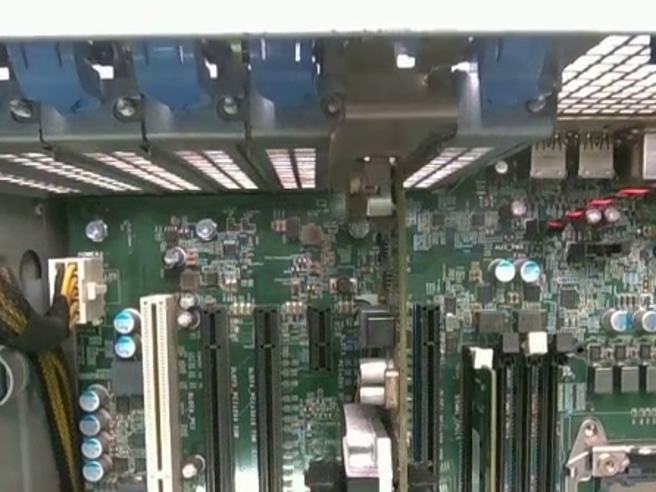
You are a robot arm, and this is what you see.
For the point at (37, 190) and the point at (561, 212), whose distance to the camera is larger? -> The point at (561, 212).
the point at (84, 167) further than 7 centimetres from cam
(yes/no) -> Yes.
Which one is more in the foreground, the point at (177, 102) or the point at (239, 427)? -> The point at (177, 102).
distance the point at (84, 167) and the point at (177, 102)
A rough figure will do. Say it as you would aloud. -> Five centimetres.
At what distance from the camera does the point at (208, 461) appear? A rough figure will do. Say it as you would aloud. -> Twenty-two centimetres.
